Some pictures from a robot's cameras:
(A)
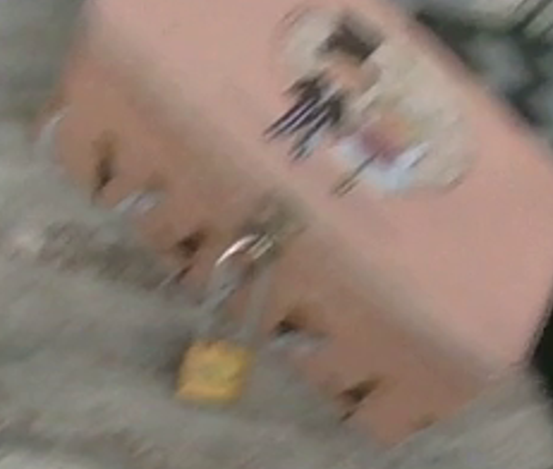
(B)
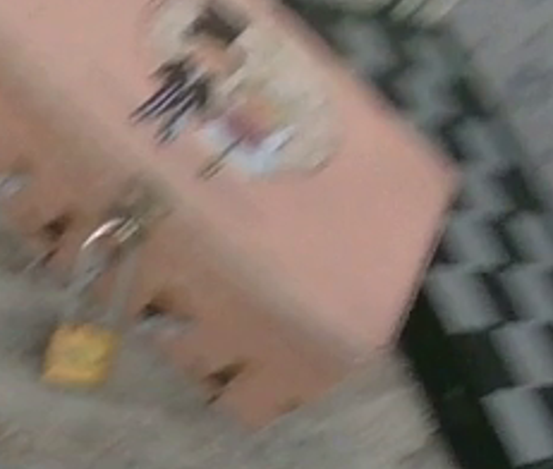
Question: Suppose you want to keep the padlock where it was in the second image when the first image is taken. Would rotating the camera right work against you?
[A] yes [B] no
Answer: B

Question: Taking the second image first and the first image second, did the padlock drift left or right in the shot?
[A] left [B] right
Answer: B

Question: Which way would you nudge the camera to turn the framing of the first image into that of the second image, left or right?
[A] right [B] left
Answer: A

